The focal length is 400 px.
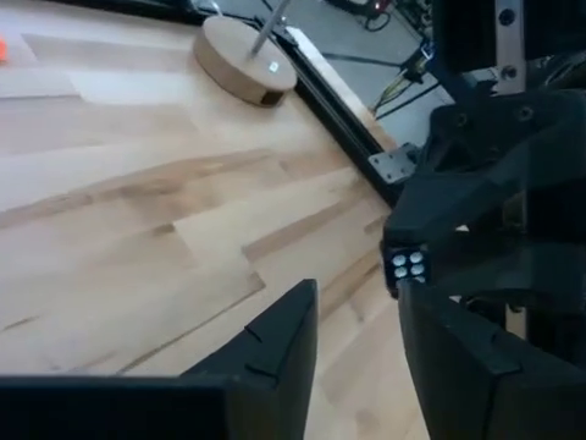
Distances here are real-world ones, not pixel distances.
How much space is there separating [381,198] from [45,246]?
419 millimetres

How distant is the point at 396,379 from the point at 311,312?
0.33 metres

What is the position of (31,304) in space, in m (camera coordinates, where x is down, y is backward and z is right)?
(0.050, -0.246, -0.155)

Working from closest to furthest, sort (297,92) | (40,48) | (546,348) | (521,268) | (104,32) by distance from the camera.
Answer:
(521,268) → (546,348) → (40,48) → (104,32) → (297,92)

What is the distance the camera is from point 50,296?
254 millimetres

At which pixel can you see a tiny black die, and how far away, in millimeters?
[408,265], 112 millimeters

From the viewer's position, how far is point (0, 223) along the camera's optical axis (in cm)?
26.4

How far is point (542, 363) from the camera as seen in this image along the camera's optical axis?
5.8 cm

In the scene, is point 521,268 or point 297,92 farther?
point 297,92

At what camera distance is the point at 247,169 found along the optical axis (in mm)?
436

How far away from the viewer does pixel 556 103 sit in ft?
0.41

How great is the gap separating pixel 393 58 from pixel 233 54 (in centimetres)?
432.6

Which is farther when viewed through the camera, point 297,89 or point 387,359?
point 297,89

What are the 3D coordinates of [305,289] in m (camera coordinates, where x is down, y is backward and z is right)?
(0.017, -0.097, 0.003)

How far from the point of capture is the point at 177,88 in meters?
0.45

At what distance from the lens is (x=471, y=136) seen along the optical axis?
150mm

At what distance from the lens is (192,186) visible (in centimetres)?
37.5

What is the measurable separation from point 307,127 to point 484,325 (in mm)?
517
